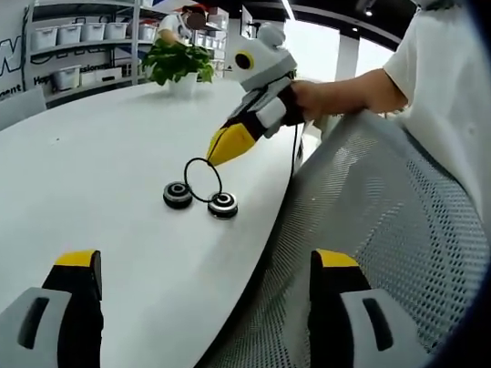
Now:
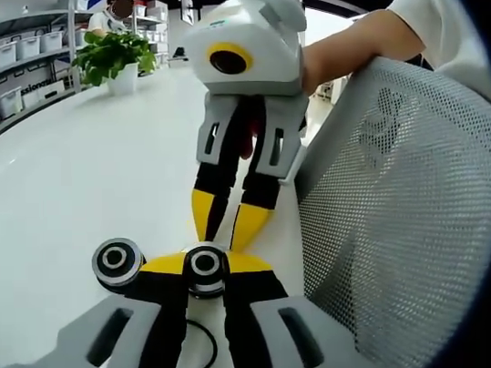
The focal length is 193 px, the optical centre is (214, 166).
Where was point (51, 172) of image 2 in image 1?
[128, 143]
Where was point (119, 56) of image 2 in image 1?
[184, 64]
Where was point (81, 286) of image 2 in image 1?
[151, 202]
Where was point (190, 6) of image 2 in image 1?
[250, 23]
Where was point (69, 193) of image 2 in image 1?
[145, 158]
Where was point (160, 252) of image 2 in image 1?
[201, 194]
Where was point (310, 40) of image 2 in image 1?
[360, 70]
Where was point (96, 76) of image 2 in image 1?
[161, 77]
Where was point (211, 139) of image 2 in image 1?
moved
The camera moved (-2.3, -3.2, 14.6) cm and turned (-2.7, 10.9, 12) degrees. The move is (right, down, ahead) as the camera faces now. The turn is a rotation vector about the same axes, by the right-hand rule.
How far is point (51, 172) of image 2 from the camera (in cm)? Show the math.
In image 1: (128, 143)
Lens distortion: too large to triangulate
Estimated depth ≈ 23.5 cm
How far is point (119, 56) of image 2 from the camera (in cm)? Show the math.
In image 1: (184, 64)
Lens distortion: too large to triangulate
Estimated depth ≈ 58.6 cm
